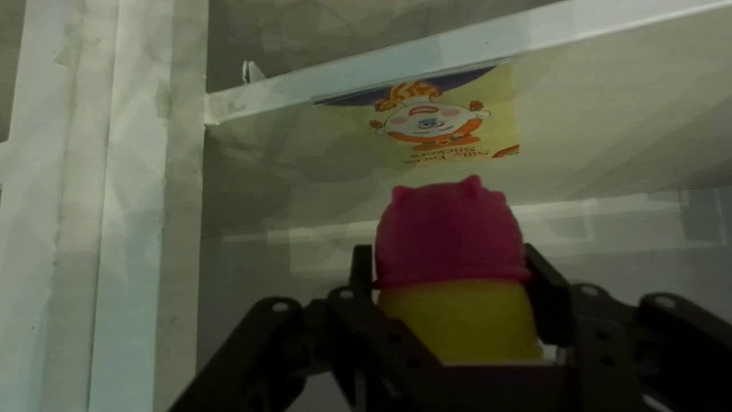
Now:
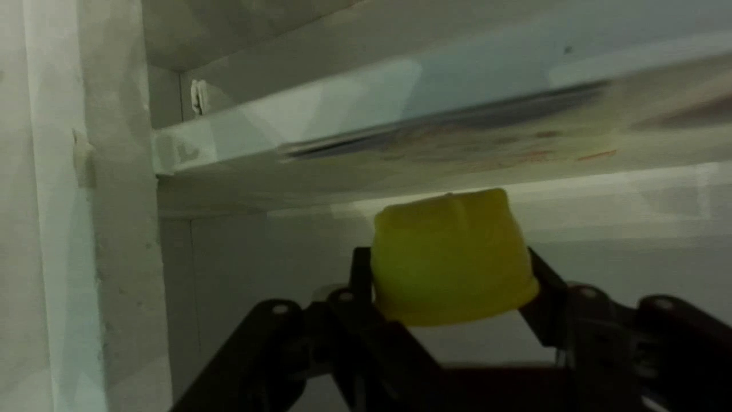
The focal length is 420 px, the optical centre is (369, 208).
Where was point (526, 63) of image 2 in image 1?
[466, 48]
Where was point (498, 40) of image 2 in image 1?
[451, 37]
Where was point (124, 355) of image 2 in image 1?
[177, 238]
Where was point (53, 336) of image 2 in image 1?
[111, 230]
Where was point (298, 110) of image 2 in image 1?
[325, 76]
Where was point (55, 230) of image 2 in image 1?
[129, 148]
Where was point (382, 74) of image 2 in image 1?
[383, 54]
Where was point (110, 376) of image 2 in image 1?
[167, 249]
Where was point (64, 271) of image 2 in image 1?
[134, 177]
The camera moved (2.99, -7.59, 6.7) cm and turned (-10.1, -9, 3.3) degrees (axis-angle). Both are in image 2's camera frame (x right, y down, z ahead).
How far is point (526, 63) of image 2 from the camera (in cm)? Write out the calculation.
Match in image 1: (466, 48)
Lens distortion: small
Without the rotation = (466, 48) rotated by (10.1, 9, -3.3) degrees = (538, -64)
Parallax in y = -64 − 63 = -127 px
Pixels from centre = -64 − 208 = -272 px
Depth = (focal length × move down − pixels from centre × move ahead) ÷ parallax = (420 × (-7.59) − (-272) × 6.7) ÷ (-127) = (-3187.8 − (-1822.4)) ÷ (-127) = -1365.4 ÷ (-127) = 10.8 cm
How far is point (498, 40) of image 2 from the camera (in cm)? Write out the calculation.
Match in image 1: (451, 37)
Lens distortion: small
Without the rotation = (451, 37) rotated by (10.1, 9, -3.3) degrees = (520, -75)
Parallax in y = -75 − 40 = -115 px
Pixels from centre = -75 − 208 = -283 px
Depth = (focal length × move down − pixels from centre × move ahead) ÷ parallax = (420 × (-7.59) − (-283) × 6.7) ÷ (-115) = (-3187.8 − (-1896.1)) ÷ (-115) = -1291.7 ÷ (-115) = 11.2 cm
